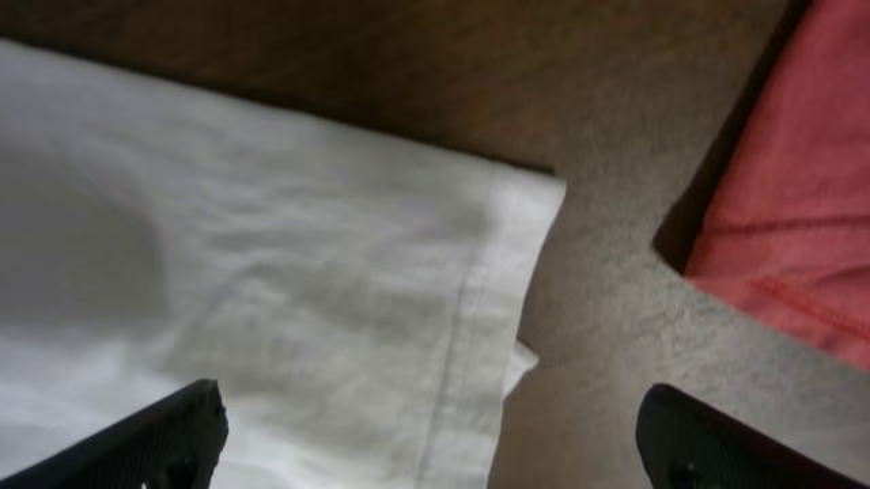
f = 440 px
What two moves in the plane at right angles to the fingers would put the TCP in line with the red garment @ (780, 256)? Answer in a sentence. Translate 10.4 centimeters right and 1.3 centimeters up.
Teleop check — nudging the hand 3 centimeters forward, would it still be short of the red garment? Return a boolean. true
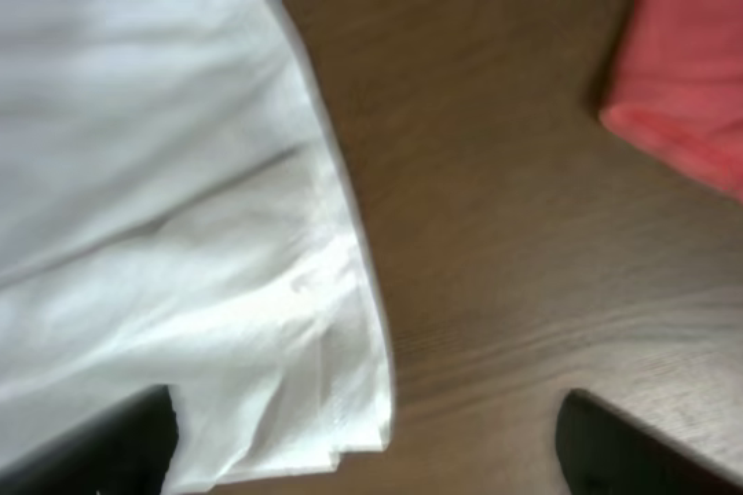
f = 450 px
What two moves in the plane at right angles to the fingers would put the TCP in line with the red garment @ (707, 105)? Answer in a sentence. Translate 14.1 centimeters right and 4.8 centimeters up.
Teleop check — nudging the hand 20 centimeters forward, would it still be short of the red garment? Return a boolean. false
